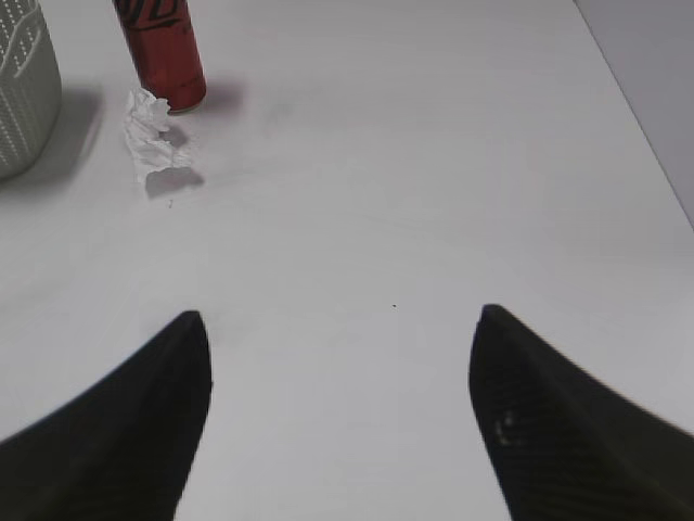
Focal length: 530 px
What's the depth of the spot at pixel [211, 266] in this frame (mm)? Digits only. 401
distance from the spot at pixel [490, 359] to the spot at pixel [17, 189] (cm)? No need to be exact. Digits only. 47
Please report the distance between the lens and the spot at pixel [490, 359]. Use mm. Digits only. 110
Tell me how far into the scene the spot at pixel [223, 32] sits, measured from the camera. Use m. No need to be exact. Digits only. 0.62
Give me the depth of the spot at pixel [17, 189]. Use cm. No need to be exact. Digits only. 46
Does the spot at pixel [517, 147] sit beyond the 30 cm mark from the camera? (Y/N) Y
